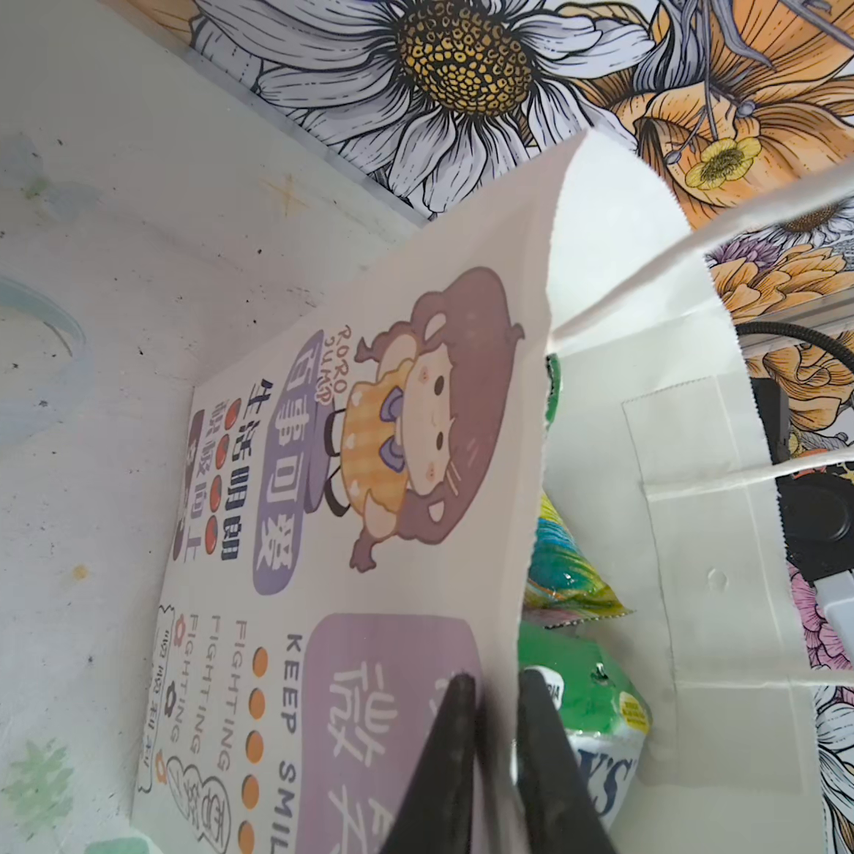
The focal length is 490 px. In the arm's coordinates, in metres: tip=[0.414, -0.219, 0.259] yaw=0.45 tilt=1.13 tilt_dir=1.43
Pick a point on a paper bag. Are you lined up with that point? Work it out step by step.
Paper bag: pixel (353, 538)
Spot straight below the gripper: (389, 698)
Offset right in the image ≈ -0.003 m
Offset up in the image ≈ 0.035 m
Image right, in the arm's axes = (cos(yaw), sin(yaw)) = (cos(0.45), sin(0.45)) = (0.900, 0.435)
Image up, in the arm's axes = (-sin(yaw), cos(yaw)) = (-0.435, 0.900)
Move = offset right * image right + offset up * image up = -0.003 * (0.900, 0.435) + 0.035 * (-0.435, 0.900) = (-0.018, 0.030) m
New position = tip + move = (0.414, -0.219) + (-0.018, 0.030) = (0.396, -0.189) m
Distance to move = sqrt((-0.018)^2 + 0.030^2) = 0.035 m
Lined up (within 0.02 m)? 0.035 >= 0.02, so no
